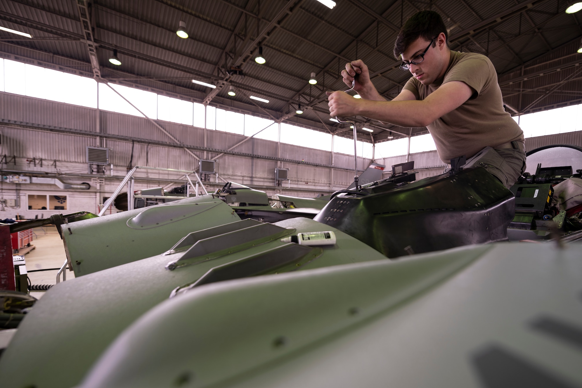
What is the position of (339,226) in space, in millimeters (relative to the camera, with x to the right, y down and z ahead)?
(309, 208, 1435)

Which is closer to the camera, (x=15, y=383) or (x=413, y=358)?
(x=413, y=358)

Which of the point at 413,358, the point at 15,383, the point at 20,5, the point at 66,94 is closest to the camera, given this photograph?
the point at 413,358

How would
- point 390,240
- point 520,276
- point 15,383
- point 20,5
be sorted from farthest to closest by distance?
1. point 20,5
2. point 390,240
3. point 15,383
4. point 520,276

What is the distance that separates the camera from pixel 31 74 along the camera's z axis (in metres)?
10.8

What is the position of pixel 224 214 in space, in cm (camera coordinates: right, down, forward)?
(-72, 22, 248)

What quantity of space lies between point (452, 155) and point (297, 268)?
180 centimetres

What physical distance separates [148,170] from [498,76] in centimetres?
2264

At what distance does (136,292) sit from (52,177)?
1443 centimetres

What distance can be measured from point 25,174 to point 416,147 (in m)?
25.2

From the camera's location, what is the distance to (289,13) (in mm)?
8193

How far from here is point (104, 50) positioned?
10.9 metres

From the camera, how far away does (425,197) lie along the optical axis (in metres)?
1.35

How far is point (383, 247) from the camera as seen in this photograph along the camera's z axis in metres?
1.24

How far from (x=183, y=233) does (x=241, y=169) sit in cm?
1391

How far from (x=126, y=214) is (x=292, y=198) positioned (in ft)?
11.3

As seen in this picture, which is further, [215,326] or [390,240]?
[390,240]

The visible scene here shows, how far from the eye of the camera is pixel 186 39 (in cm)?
1072

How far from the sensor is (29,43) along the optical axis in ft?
34.3

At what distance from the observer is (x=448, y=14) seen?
32.2ft

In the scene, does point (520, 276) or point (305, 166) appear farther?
point (305, 166)

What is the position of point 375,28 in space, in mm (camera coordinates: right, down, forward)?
(3971, -7743, 10653)

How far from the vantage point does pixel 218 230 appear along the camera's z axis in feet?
5.09
